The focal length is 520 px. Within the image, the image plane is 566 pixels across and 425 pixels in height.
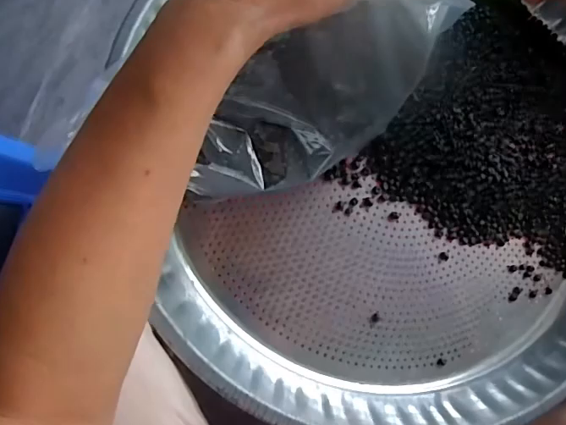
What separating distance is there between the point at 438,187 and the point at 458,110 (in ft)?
0.247

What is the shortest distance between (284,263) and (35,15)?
0.627 meters

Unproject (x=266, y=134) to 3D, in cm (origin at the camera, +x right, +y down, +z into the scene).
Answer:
(-1.2, -5.3, 35.0)

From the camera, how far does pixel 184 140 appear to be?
0.204 m

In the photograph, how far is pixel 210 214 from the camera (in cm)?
42.5

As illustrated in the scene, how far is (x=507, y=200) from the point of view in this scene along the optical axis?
44.7 centimetres

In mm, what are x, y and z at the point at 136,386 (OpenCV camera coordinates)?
(-88, 98, 285)

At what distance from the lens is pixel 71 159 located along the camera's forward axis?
20.3 centimetres

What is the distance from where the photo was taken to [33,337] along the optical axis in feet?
0.609

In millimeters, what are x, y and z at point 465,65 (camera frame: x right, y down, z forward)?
(165, -143, 455)

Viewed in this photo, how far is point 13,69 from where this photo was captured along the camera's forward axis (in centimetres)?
72.3

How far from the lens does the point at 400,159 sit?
439 millimetres

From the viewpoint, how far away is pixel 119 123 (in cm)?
19.3

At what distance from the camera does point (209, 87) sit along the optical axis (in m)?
0.197
